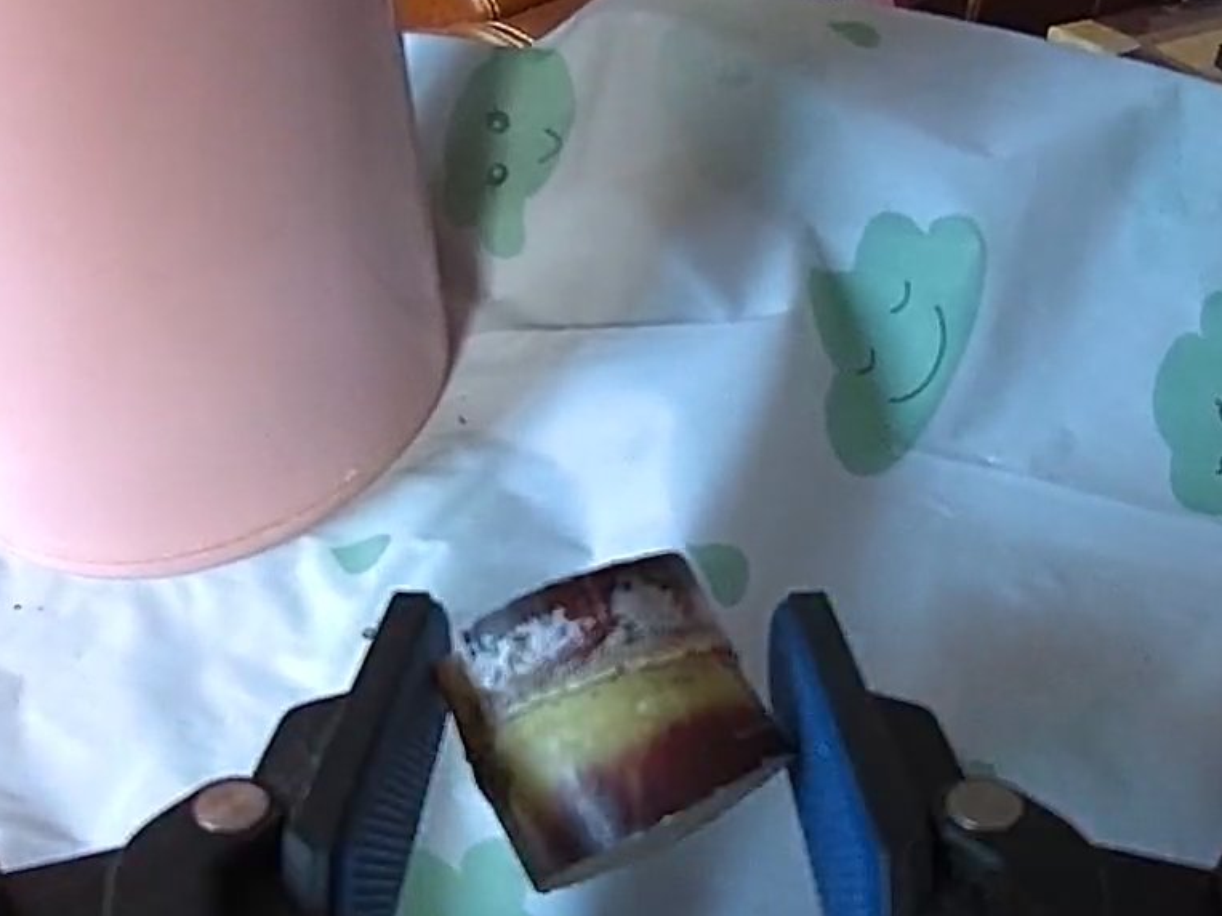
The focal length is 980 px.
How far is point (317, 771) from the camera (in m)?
0.082
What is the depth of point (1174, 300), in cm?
21.7
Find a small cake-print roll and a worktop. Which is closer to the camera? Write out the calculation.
Small cake-print roll: pixel (612, 713), depth ≈ 9.4 cm
Worktop: pixel (1037, 401), depth ≈ 21.4 cm
Depths: 9.4 < 21.4
Answer: small cake-print roll
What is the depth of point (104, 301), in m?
0.158
